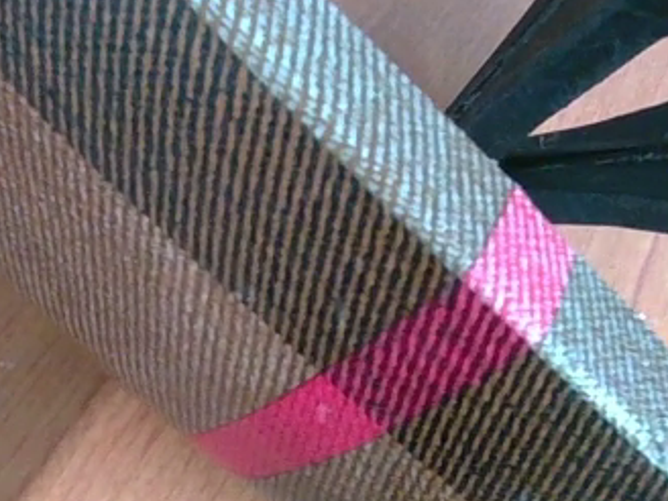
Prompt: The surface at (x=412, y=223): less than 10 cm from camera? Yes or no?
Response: Yes.

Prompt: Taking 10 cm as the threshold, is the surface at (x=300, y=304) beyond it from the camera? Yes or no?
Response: No.

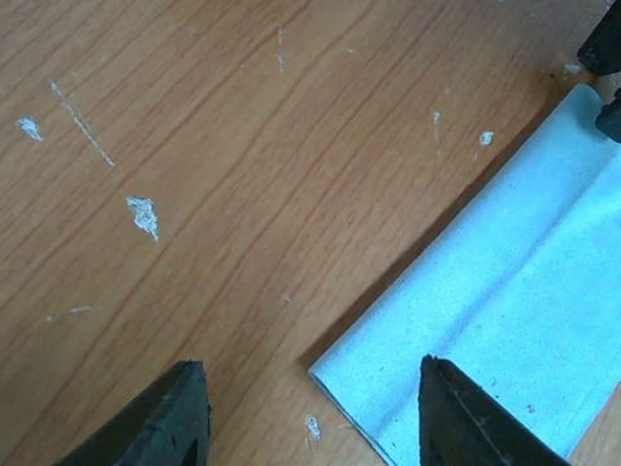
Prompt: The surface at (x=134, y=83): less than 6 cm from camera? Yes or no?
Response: No.

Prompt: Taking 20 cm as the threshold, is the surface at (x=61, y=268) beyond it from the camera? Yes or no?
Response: No.

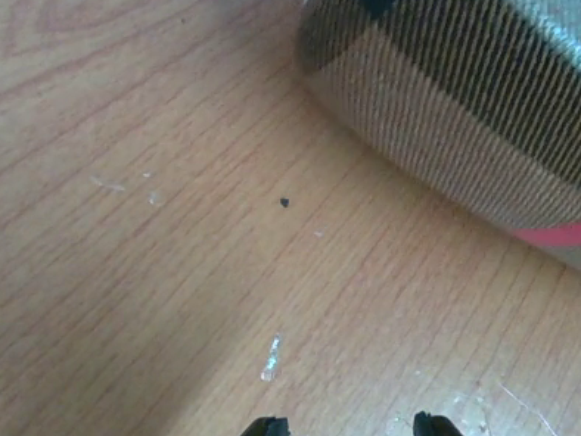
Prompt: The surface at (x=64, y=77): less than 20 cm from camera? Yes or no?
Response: Yes.

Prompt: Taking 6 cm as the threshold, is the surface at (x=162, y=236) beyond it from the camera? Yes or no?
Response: Yes.

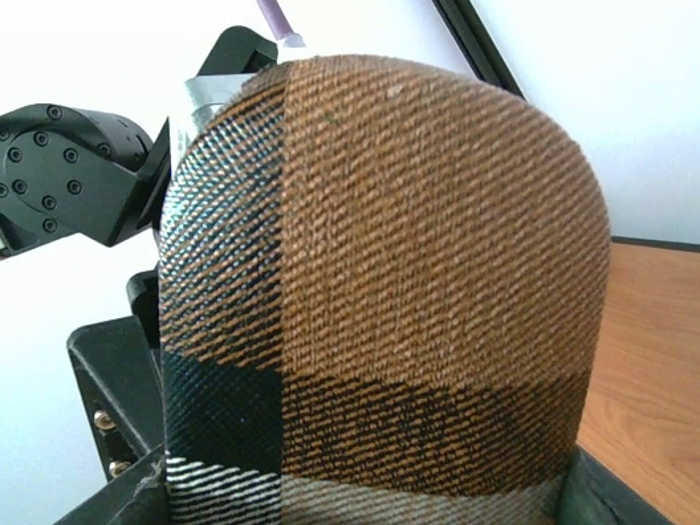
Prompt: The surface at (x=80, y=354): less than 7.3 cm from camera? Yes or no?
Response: No.

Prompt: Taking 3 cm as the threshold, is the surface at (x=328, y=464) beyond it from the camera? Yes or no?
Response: Yes.

